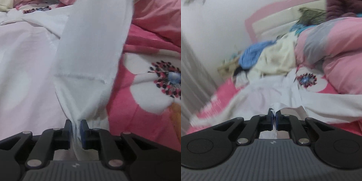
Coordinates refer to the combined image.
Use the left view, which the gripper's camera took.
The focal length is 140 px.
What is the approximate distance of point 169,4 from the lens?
290mm

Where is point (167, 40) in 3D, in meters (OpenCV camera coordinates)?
(0.239, -0.150, 0.354)

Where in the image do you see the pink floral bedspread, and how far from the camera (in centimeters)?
(157,112), 20.9 centimeters

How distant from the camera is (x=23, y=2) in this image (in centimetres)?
47.2

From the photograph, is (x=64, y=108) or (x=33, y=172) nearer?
(x=33, y=172)

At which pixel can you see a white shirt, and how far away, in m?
(0, 67), 0.204 m

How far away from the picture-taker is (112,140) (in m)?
0.083

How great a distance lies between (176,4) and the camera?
0.279 meters

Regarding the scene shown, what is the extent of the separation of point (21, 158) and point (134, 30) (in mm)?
392

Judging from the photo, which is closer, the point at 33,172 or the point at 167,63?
the point at 33,172

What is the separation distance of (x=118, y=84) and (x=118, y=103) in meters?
0.038

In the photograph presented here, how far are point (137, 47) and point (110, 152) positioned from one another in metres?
0.270

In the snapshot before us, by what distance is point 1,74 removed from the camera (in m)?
0.194

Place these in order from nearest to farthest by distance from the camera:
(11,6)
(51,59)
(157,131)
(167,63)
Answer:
(157,131), (51,59), (167,63), (11,6)

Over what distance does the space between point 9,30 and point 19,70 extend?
181 millimetres

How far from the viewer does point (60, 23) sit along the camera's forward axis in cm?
28.7

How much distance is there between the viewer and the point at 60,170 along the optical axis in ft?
0.176

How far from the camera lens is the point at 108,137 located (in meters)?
0.088

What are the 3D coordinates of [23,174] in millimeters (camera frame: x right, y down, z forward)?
(-29, 38, 48)
